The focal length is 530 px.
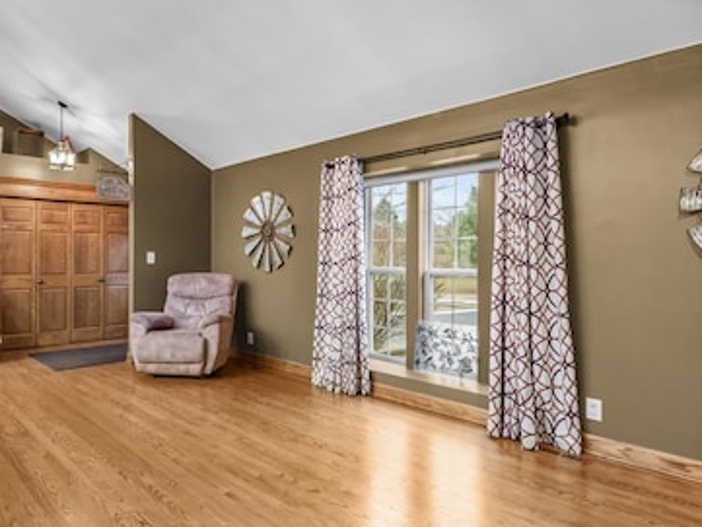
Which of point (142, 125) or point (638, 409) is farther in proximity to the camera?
point (142, 125)

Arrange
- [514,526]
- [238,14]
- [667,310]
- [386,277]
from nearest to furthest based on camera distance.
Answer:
[514,526], [667,310], [238,14], [386,277]

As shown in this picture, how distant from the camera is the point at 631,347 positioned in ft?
10.4

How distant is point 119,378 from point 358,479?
3006 mm

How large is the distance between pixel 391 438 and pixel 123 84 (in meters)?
4.32

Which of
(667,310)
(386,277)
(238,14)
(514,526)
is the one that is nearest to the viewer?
(514,526)

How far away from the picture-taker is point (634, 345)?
317 centimetres

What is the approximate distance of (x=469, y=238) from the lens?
175 inches

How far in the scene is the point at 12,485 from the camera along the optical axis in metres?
2.50

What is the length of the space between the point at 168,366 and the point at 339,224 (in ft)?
6.90

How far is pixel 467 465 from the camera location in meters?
3.07

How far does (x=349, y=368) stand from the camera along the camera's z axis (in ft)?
14.9

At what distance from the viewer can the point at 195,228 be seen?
6.17 metres

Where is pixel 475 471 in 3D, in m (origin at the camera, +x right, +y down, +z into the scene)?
(0.66, 1.13, 2.99)

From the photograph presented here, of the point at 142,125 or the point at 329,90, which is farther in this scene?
the point at 142,125

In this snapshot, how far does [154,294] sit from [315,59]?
134 inches

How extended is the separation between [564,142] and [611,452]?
184cm

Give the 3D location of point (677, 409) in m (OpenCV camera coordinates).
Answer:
(1.71, 0.78, 3.04)

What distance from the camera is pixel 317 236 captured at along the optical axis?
498 centimetres

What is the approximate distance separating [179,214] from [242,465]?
3836 millimetres

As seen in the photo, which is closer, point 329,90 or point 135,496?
point 135,496

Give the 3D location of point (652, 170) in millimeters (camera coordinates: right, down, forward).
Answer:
(1633, -515, 3115)

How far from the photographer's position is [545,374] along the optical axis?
3.36 metres
